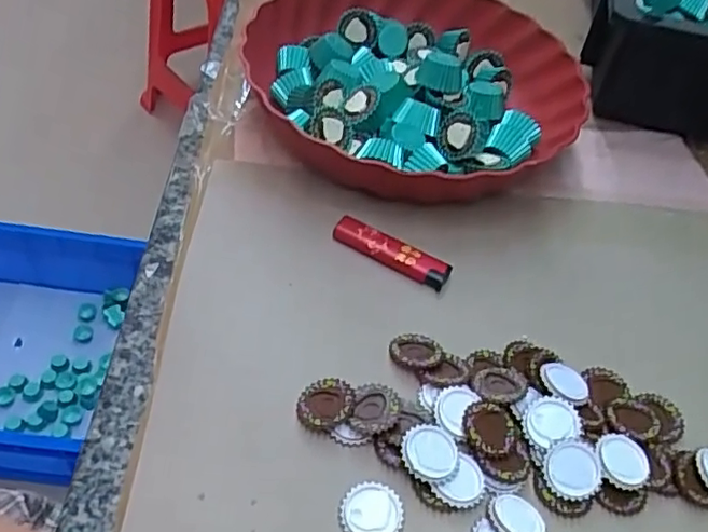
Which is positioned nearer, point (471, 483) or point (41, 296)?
point (471, 483)

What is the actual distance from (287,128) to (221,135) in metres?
0.070

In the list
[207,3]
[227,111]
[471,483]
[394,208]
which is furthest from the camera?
[207,3]

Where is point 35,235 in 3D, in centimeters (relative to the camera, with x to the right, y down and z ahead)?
(-58.6, -5.5, 120.6)

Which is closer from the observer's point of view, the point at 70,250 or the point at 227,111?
the point at 227,111

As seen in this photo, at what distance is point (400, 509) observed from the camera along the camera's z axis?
0.990 feet

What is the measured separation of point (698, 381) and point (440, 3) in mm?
383

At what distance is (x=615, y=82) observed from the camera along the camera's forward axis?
1.820 feet

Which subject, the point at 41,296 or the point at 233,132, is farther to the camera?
the point at 41,296

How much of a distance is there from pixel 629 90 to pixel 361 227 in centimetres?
28.2

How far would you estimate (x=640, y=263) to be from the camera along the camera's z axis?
1.465 ft

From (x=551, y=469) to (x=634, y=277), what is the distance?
17.4 cm

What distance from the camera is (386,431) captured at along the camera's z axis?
0.317 meters

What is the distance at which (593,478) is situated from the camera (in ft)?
1.057

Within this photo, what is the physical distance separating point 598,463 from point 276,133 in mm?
282

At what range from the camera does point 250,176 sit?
0.460 m

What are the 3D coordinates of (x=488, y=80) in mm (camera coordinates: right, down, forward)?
(104, -143, 525)

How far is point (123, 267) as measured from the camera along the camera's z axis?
1222 millimetres

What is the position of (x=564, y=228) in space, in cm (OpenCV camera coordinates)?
(14.3, -2.5, 46.0)

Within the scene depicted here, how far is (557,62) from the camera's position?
549 millimetres

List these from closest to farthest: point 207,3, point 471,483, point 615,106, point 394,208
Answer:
point 471,483, point 394,208, point 615,106, point 207,3

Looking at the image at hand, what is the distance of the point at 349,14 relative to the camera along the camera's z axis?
528 millimetres

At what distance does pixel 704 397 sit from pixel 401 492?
0.269 meters
